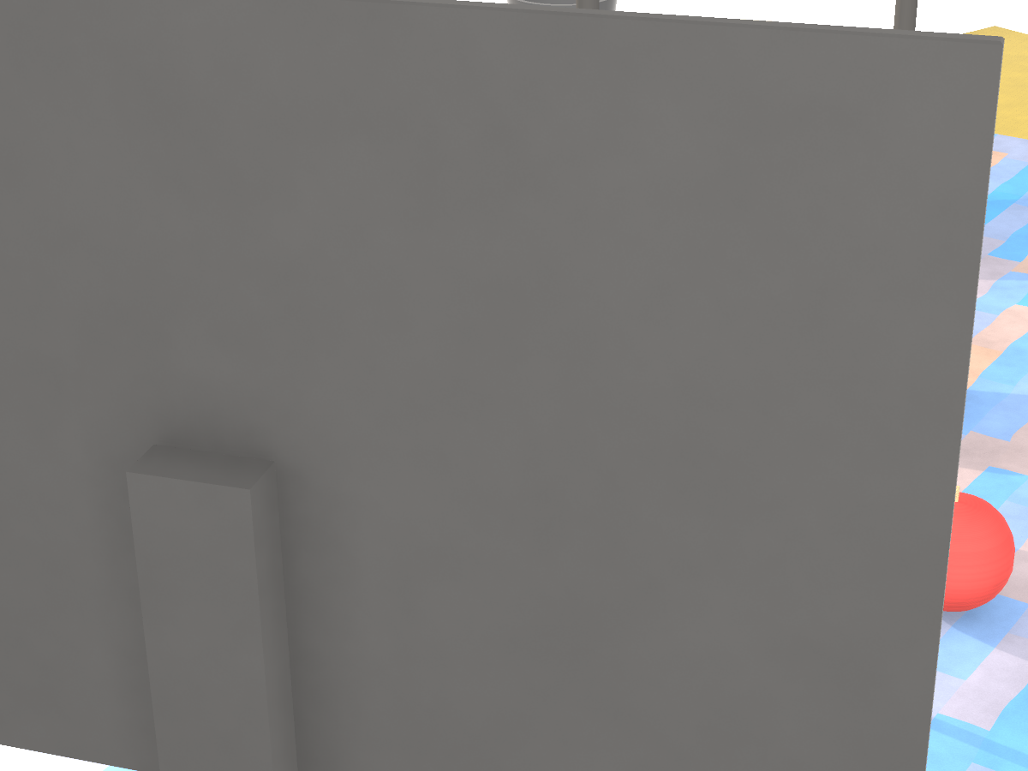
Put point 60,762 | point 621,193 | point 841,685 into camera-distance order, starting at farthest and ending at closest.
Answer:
1. point 60,762
2. point 841,685
3. point 621,193

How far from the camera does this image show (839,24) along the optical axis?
507.6 centimetres

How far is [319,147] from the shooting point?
70.0cm

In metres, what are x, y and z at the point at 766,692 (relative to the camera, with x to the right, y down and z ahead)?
(0.101, 0.123, 0.745)

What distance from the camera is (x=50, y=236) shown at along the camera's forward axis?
752mm

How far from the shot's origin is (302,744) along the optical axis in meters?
0.828

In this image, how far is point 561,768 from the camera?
79.1 cm

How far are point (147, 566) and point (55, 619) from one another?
0.089m

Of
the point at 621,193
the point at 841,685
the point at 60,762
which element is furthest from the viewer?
the point at 60,762

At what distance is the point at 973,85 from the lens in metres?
0.619

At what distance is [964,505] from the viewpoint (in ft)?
3.765

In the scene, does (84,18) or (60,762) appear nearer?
(84,18)

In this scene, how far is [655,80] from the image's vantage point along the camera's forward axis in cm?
65.0

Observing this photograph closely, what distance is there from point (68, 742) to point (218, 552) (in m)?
0.170

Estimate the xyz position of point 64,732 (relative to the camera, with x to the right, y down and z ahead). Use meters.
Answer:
(-0.210, 0.162, 0.868)

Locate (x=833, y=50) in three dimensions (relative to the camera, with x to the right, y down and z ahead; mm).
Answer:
(108, -113, 628)

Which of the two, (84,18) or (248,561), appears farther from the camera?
(248,561)

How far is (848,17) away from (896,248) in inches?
181.40

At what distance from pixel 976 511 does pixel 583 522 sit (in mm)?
483

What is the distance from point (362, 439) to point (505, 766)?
0.161 meters

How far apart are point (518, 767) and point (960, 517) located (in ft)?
1.456

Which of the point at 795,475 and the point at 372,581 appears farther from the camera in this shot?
the point at 372,581

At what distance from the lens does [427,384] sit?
73.0cm
